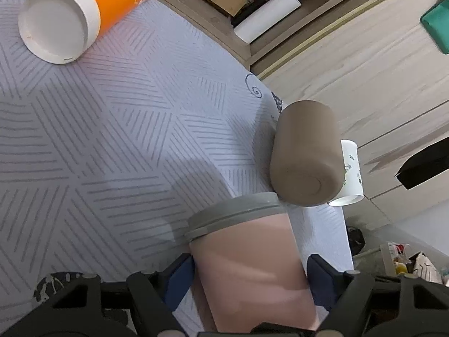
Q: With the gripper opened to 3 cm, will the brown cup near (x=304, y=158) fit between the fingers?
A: No
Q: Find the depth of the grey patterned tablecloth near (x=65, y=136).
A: 12.3 cm
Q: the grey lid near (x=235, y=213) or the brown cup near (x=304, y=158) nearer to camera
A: The grey lid
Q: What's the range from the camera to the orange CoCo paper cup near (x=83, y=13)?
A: 9.8 cm
